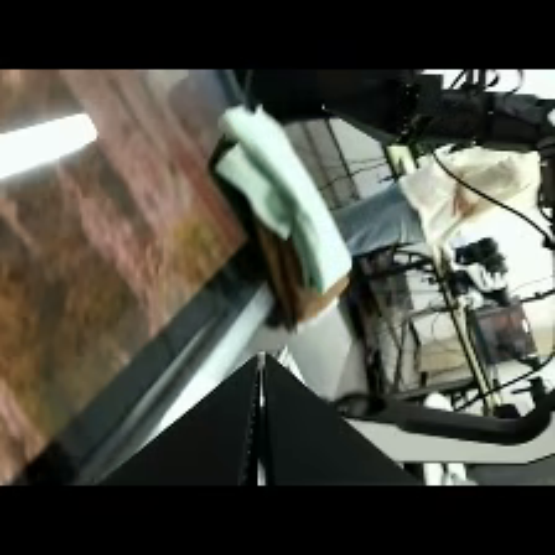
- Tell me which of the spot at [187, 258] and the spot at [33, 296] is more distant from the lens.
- The spot at [187, 258].
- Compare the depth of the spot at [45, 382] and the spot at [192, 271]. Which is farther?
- The spot at [192, 271].
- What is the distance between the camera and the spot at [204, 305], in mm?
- Around 785 millimetres.
